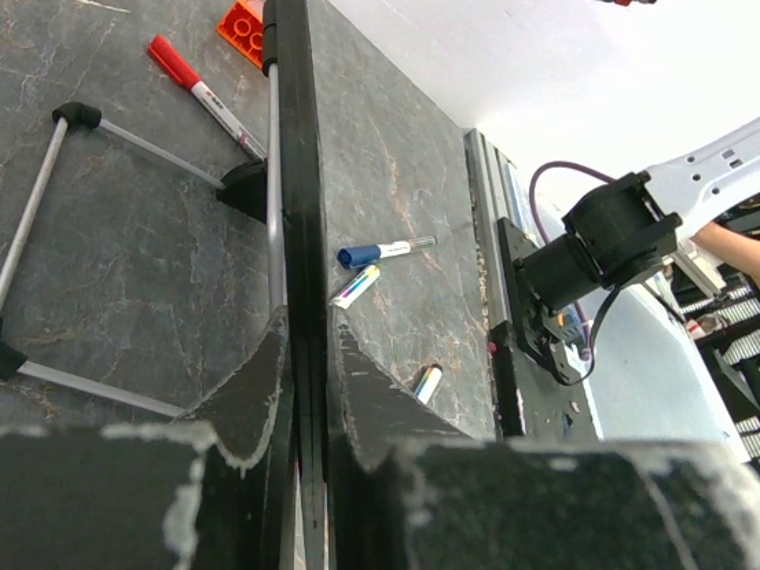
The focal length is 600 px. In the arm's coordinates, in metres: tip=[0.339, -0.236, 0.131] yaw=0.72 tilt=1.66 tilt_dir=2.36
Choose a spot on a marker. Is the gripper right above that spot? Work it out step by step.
Marker: at (180, 72)
Where the gripper would land: (106, 486)
Offset right in the picture ≈ -0.024 m, ignoring height (the point only appears right of the landing spot because of the viewpoint)
Offset up in the picture ≈ 0.267 m
Picture right, in the arm's axes = (cos(yaw), sin(yaw)) = (cos(0.72), sin(0.72)) = (0.752, 0.659)
Picture up, in the arm's axes = (-sin(yaw), cos(yaw)) = (-0.659, 0.752)
Move = offset right * picture right + offset up * picture up = -0.024 * (0.752, 0.659) + 0.267 * (-0.659, 0.752) = (-0.194, 0.185) m
Goal = tip + move = (0.339, -0.236) + (-0.194, 0.185) = (0.145, -0.051) m
Length of the move = sqrt((-0.194)^2 + 0.185^2) = 0.268 m
Lined up (within 0.02 m)? 0.268 >= 0.02, so no
